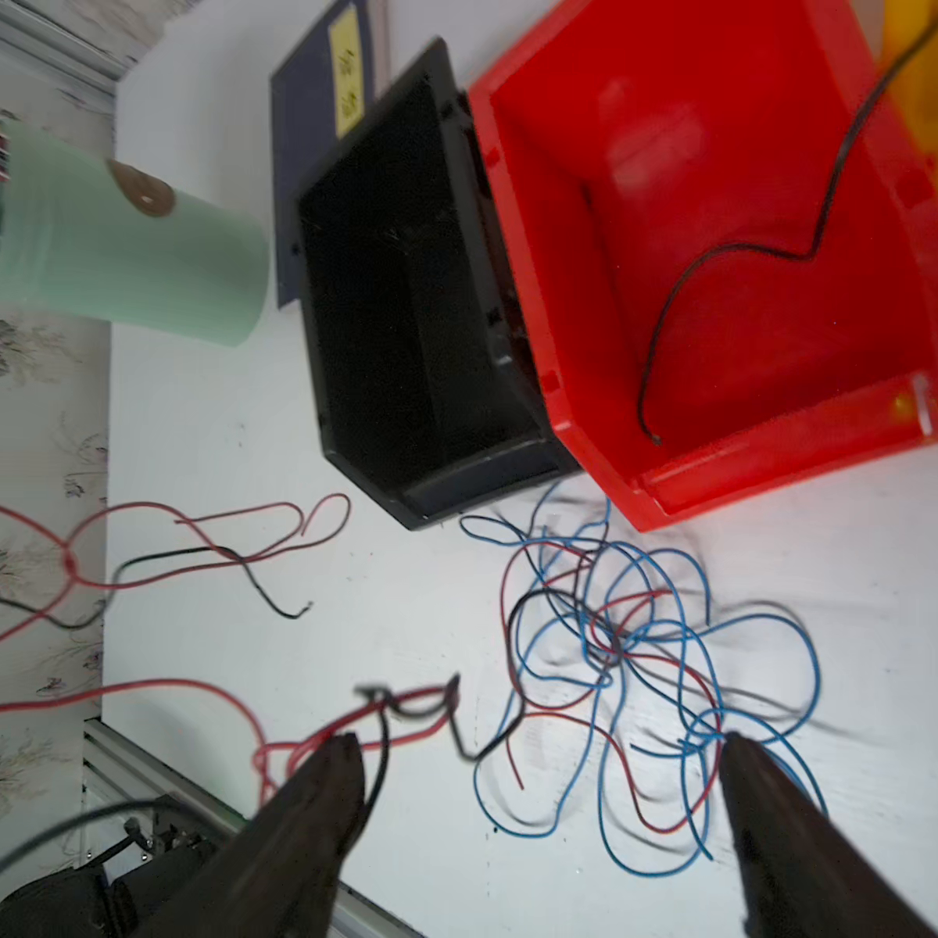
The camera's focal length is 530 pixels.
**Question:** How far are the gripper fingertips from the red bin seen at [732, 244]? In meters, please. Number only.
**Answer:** 0.209

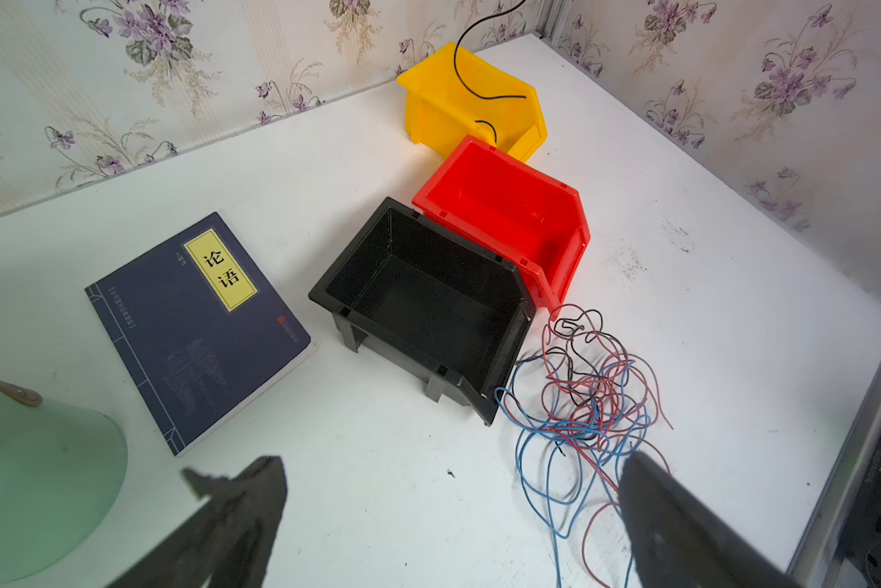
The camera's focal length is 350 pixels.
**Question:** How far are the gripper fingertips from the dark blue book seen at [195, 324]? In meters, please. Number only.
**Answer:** 0.330

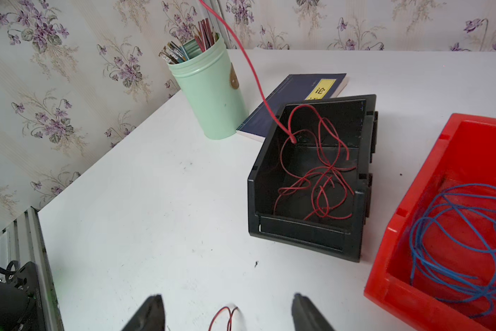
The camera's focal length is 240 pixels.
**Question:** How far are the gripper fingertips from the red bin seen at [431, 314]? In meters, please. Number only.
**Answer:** 0.182

